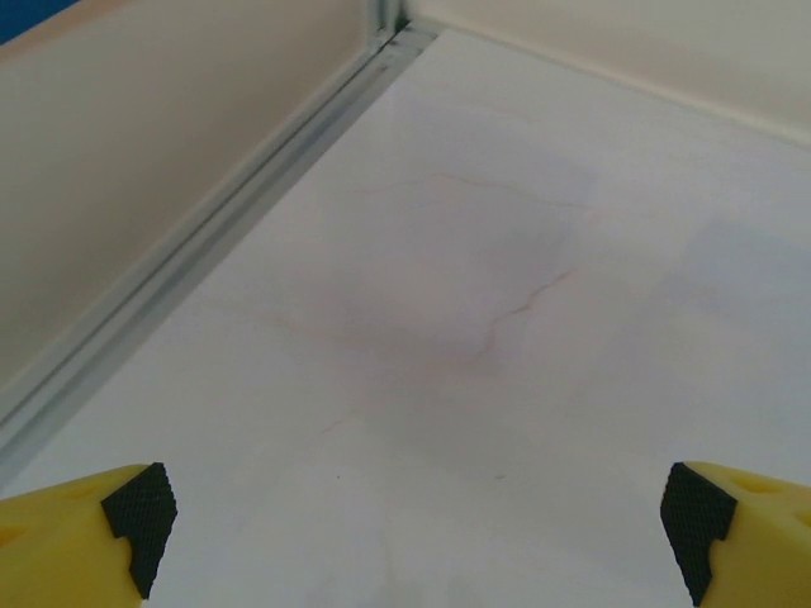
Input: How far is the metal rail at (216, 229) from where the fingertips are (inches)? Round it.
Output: 12
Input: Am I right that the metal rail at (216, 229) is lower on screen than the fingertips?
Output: no
